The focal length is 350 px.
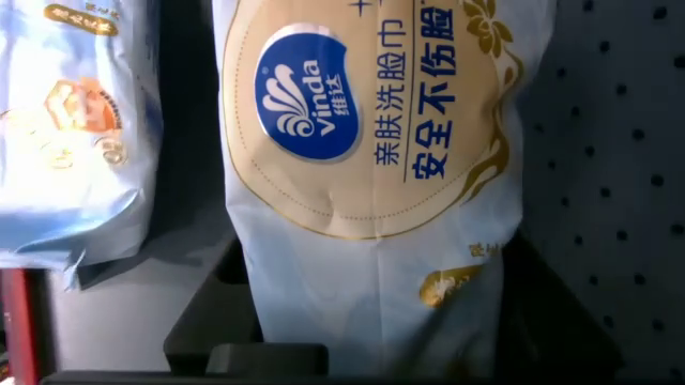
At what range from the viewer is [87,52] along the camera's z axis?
0.409ft

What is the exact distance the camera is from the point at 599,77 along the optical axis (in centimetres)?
20.7

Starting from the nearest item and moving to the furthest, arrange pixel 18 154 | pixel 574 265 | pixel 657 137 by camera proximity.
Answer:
pixel 18 154 < pixel 657 137 < pixel 574 265

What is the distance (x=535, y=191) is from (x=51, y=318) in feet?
1.020

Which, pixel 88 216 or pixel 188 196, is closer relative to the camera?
pixel 88 216

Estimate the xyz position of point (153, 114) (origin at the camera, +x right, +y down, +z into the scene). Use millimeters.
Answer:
(-81, -34, 150)

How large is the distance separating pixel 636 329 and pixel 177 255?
0.918ft

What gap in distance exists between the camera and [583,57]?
0.212m

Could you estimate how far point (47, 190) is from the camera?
115 millimetres

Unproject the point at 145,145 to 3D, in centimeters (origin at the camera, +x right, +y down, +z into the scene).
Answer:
(-7.4, -1.8, 13.1)

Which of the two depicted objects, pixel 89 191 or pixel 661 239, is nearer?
pixel 89 191

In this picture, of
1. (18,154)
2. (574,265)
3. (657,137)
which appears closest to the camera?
(18,154)

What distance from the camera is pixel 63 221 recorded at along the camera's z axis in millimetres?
123

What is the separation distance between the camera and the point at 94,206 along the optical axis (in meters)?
0.122

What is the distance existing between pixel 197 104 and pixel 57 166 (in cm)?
13.2

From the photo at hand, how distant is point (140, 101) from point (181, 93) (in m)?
0.105

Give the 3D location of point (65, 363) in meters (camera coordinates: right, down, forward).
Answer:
(-0.147, 0.090, 0.185)

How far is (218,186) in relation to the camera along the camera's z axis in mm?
231

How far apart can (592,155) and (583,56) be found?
61mm

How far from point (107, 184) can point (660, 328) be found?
286mm

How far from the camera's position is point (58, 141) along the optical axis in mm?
114

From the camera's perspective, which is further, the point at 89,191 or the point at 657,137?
the point at 657,137

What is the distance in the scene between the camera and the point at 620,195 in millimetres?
207
